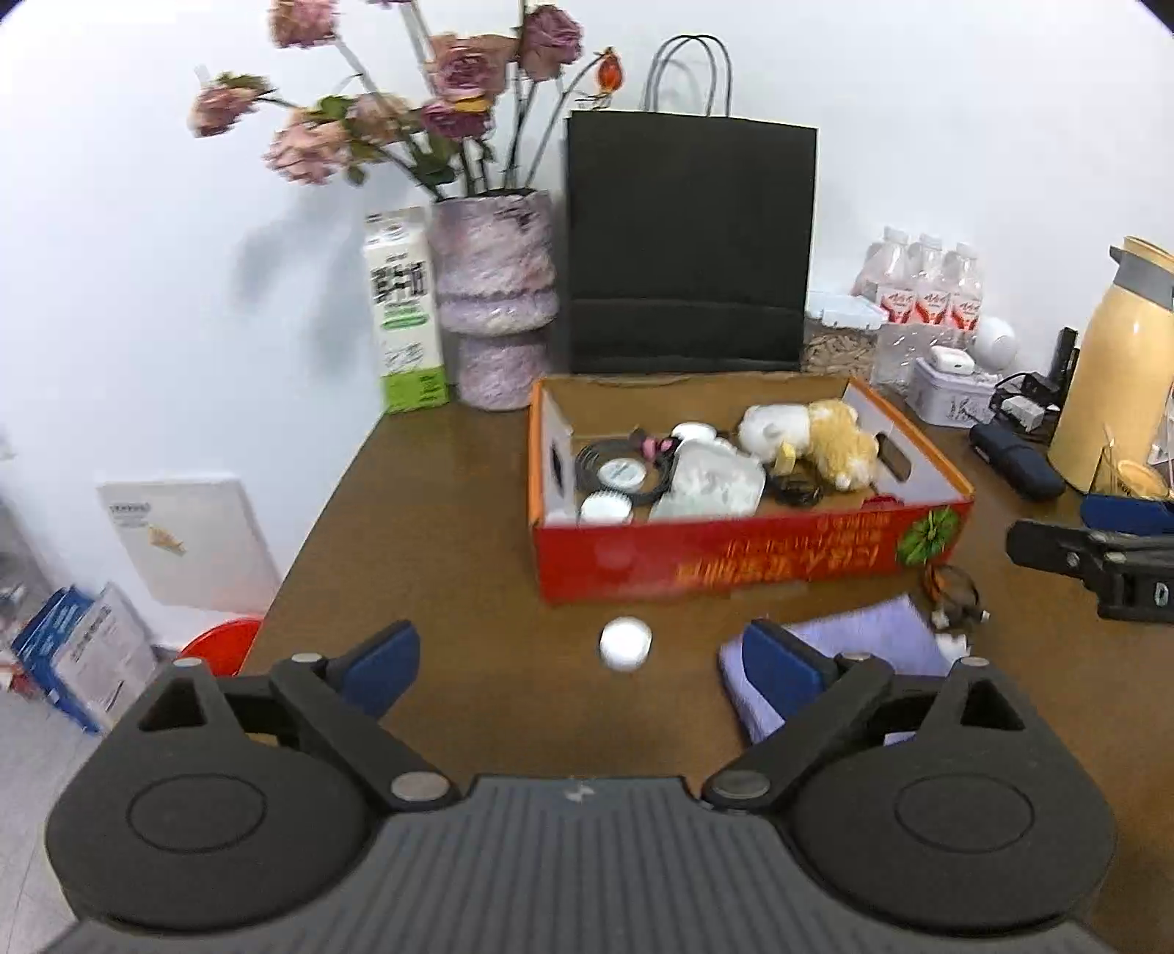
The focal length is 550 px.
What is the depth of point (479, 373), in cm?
58.1
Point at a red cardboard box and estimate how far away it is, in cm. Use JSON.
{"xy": [749, 555], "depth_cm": 33.7}
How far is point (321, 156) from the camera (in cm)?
35.0
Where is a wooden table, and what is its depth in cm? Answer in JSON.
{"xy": [441, 529], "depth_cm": 43.0}
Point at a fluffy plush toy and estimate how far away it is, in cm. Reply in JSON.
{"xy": [815, 437], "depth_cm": 46.3}
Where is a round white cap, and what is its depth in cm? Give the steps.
Pixel: (626, 644)
Edges: (599, 635), (649, 652)
Size in the image = √((649 - 599)² + (652 - 635)²) = 53 px
Physical size ≈ 3.2 cm
Depth = focal length × physical size / size in the image = 550 × 3.2 / 53 = 33.2 cm
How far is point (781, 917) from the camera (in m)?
0.04
